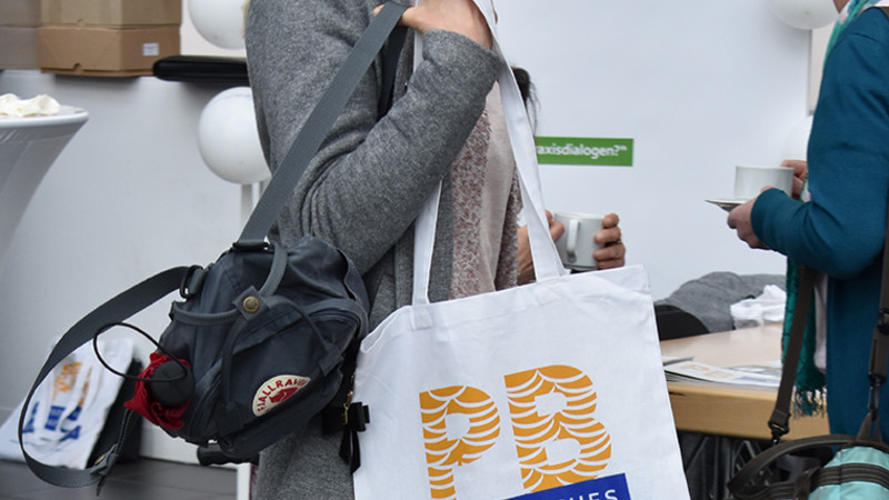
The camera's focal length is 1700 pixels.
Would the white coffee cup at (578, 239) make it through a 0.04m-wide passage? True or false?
False.
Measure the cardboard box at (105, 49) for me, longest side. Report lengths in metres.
0.37
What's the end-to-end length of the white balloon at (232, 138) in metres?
0.21
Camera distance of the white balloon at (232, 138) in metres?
3.69
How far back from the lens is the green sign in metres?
4.55
